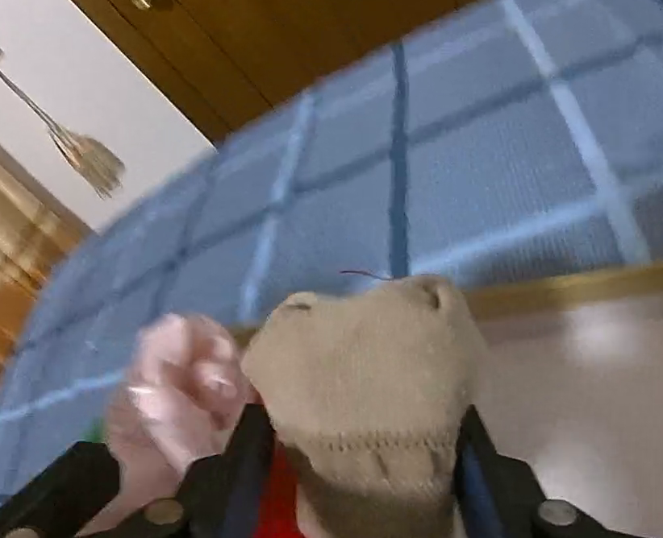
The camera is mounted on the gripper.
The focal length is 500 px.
Which of pixel (369,28) and pixel (239,487) is at the front, depth-wise?
A) pixel (369,28)
B) pixel (239,487)
Answer:
B) pixel (239,487)
When you look at this picture and think about how far things are from the camera, which would you say is nearer, pixel (177,155) or pixel (445,361)?
A) pixel (177,155)
B) pixel (445,361)
Answer:
B) pixel (445,361)
Does pixel (108,313) or pixel (565,159) sit farther from the camera?
A) pixel (108,313)
B) pixel (565,159)
Answer:
A) pixel (108,313)
